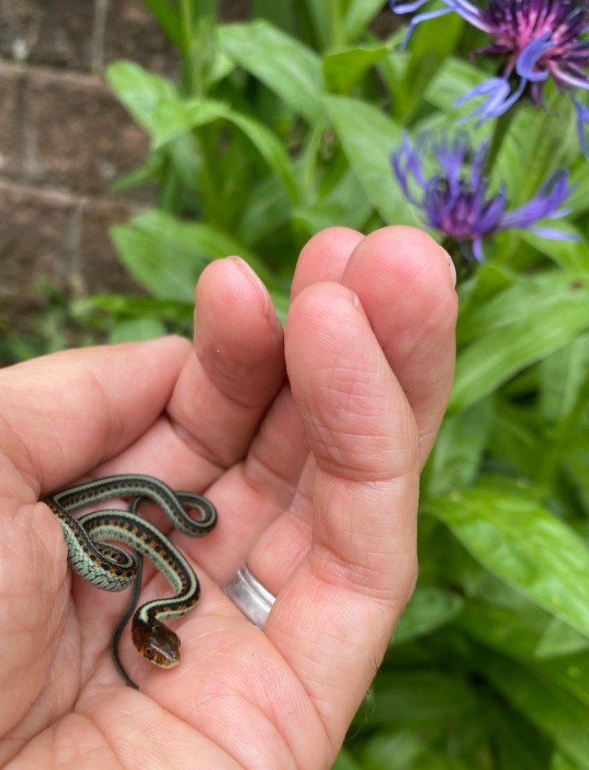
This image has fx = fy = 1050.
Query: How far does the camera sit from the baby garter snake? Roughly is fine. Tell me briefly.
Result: From the lens, the baby garter snake is about 17 cm away.
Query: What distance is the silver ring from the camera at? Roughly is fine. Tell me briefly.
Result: Measured from the camera, the silver ring is 16 cm away.
